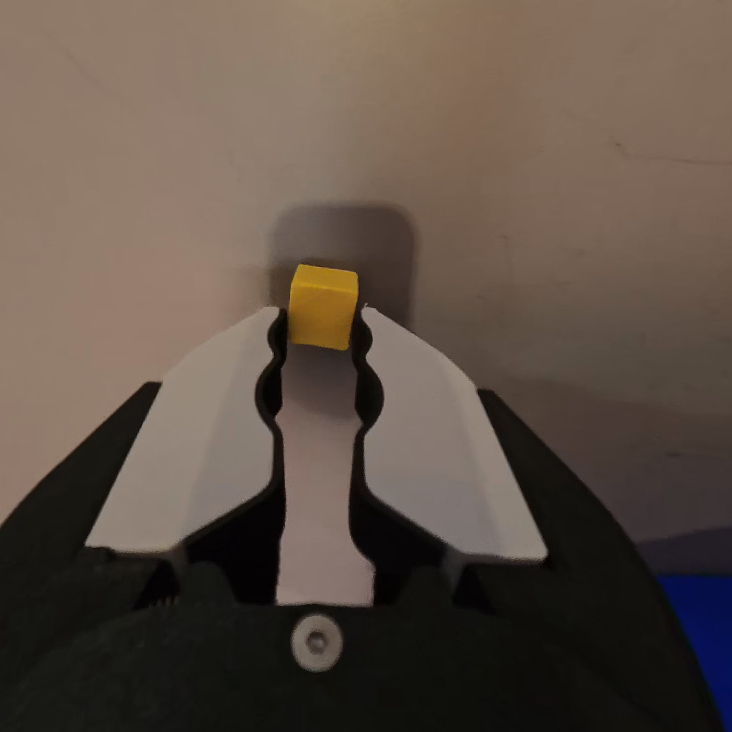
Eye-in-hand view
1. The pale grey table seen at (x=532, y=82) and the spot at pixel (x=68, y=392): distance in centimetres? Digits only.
19.2
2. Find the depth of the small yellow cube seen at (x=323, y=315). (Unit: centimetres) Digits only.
12.8
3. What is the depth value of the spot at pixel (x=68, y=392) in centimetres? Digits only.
16.2
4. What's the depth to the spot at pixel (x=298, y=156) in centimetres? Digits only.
12.5
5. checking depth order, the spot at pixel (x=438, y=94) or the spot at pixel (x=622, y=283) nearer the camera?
spot at pixel (x=438, y=94)
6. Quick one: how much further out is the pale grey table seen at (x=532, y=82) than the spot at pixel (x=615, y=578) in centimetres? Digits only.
5.5
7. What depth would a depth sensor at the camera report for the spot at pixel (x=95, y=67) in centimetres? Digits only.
10.9
